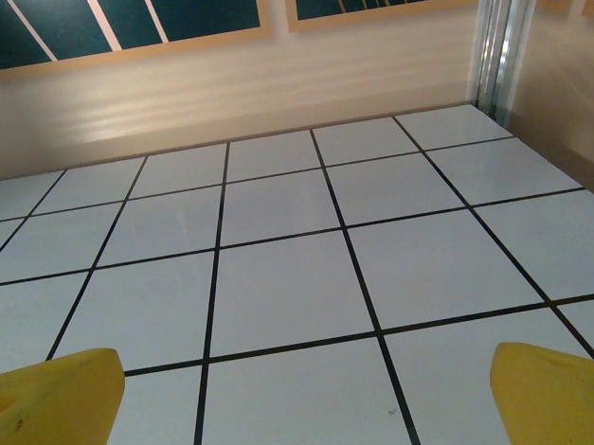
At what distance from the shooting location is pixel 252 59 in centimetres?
43.6

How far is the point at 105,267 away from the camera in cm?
29.2

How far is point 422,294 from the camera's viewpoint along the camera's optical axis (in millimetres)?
232

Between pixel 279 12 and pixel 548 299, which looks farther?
pixel 279 12

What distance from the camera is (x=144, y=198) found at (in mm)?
369

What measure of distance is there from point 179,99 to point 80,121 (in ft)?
0.411

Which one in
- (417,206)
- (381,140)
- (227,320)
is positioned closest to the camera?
(227,320)

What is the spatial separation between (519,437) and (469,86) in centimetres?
48.7

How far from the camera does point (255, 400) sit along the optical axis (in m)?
0.190

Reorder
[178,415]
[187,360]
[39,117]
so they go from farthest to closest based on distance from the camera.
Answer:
[39,117], [187,360], [178,415]

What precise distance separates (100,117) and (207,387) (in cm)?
38.5

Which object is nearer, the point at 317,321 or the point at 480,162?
the point at 317,321

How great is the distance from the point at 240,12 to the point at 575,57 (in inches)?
13.47

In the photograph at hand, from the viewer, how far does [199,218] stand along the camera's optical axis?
33.0 cm

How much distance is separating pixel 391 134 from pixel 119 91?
32.0 cm

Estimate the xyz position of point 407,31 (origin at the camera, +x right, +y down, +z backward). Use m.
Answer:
(0.130, -0.223, -0.438)

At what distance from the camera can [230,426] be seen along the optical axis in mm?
180

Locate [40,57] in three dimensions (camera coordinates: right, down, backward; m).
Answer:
(-0.285, -0.184, -0.413)

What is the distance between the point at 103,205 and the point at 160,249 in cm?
11.3

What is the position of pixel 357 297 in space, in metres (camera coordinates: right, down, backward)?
(0.038, 0.048, -0.236)

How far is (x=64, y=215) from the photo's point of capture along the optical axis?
0.364 metres

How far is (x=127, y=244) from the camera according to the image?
1.023 feet

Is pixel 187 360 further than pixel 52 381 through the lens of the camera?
Yes
